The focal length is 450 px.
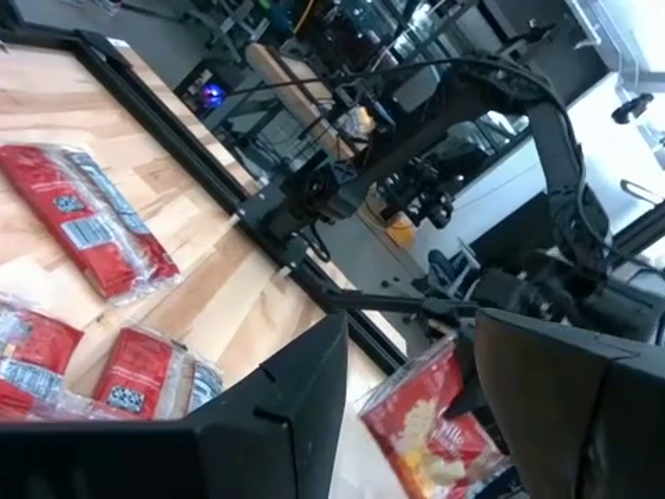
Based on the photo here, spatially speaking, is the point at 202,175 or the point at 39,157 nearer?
the point at 39,157

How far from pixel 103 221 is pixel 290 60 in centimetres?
208.3

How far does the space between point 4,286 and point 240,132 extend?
9.811 feet

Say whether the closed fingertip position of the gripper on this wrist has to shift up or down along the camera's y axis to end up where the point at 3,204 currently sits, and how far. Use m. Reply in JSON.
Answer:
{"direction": "up", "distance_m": 0.057}

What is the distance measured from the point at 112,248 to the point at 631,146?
461.0cm

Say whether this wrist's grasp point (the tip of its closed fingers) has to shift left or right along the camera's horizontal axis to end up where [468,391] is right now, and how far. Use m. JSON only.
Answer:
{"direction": "right", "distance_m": 0.120}

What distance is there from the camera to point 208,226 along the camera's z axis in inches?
24.86

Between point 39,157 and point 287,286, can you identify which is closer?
point 39,157

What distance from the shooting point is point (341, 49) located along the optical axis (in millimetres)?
3835

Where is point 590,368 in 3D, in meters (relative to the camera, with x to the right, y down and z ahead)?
(0.037, 0.017, 0.060)

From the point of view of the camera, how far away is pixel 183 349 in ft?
1.44

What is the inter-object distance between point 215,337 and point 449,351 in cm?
25.3

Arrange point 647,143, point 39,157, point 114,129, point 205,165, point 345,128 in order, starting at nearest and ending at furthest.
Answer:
point 39,157
point 114,129
point 205,165
point 345,128
point 647,143

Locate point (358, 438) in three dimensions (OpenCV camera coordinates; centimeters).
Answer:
(3.3, 23.7, 55.8)

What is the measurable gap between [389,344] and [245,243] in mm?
315

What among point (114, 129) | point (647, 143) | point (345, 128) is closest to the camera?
point (114, 129)

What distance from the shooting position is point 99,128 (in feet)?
1.91

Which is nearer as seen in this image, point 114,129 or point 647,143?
point 114,129

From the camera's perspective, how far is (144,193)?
567 millimetres

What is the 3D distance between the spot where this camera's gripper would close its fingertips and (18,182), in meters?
0.42

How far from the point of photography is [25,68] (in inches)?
21.43

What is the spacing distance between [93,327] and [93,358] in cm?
2.9

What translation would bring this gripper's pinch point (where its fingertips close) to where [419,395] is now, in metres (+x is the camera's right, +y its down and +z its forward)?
(0.074, 0.137, 0.366)

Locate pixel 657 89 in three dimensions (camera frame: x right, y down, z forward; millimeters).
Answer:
(2852, -1409, 3698)

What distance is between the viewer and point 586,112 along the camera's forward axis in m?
3.98

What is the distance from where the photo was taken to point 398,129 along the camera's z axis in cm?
63.1

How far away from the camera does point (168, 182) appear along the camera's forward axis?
629 millimetres
